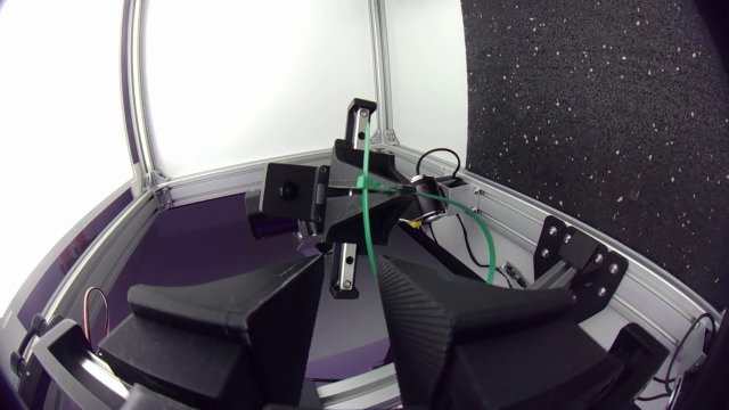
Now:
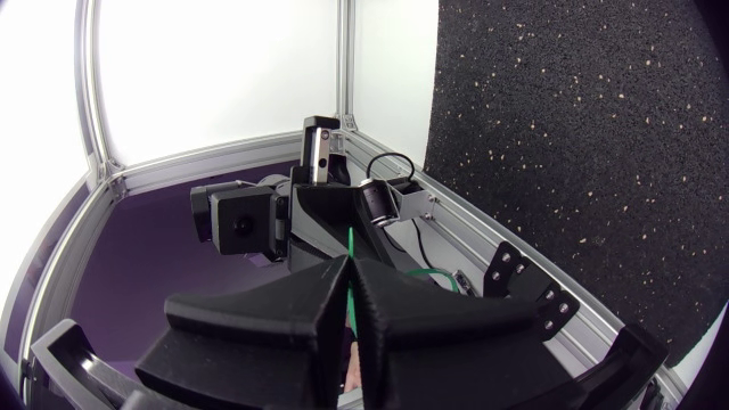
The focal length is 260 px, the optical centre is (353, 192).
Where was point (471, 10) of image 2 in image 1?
[490, 14]
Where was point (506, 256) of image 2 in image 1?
[552, 230]
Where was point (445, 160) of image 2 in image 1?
[485, 153]
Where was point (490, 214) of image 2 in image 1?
[532, 196]
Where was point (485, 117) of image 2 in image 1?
[516, 106]
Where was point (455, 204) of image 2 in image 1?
[499, 192]
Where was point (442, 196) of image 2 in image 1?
[486, 187]
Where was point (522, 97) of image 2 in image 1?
[544, 80]
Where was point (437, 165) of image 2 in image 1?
[479, 160]
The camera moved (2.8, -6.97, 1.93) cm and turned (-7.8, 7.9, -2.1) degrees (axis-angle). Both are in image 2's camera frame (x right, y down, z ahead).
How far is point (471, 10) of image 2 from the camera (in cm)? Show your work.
Match in image 1: (490, 14)
Lens distortion: too large to triangulate
Estimated depth ≈ 29.3 cm
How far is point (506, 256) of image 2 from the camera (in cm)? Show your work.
Match in image 1: (552, 230)
Lens distortion: too large to triangulate
Estimated depth ≈ 31.6 cm
